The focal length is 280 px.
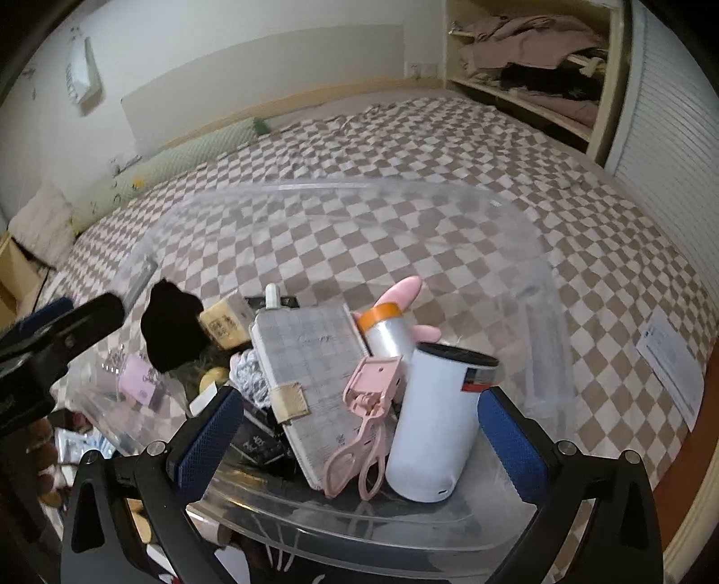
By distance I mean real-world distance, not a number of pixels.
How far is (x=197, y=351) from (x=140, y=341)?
0.828ft

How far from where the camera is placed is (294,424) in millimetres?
181

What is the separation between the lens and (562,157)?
0.583 meters

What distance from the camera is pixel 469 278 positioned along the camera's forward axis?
15.74 inches

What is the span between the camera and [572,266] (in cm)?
38.7

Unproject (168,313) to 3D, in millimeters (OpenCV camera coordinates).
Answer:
(-212, 5, 251)

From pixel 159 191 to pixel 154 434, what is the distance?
82.0cm

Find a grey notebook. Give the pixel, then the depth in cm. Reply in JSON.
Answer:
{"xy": [315, 364], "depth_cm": 21.8}

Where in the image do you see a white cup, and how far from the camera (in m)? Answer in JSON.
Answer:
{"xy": [438, 418], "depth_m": 0.175}

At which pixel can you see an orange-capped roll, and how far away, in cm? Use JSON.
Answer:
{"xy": [387, 333], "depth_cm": 24.8}

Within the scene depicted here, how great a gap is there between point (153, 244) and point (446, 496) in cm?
37.8

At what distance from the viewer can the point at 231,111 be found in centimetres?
78.4

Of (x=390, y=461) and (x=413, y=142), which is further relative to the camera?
(x=413, y=142)

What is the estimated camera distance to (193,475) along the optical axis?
0.204 feet

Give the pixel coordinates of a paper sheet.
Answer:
[674,360]

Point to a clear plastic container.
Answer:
[517,216]

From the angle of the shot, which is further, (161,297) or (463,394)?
(161,297)

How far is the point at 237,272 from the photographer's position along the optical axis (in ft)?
1.505

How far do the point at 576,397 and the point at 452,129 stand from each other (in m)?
0.814

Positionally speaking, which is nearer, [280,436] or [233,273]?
[280,436]

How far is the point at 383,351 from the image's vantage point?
0.810 ft

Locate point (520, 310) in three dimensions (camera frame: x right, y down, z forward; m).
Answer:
(0.114, 0.001, 0.177)
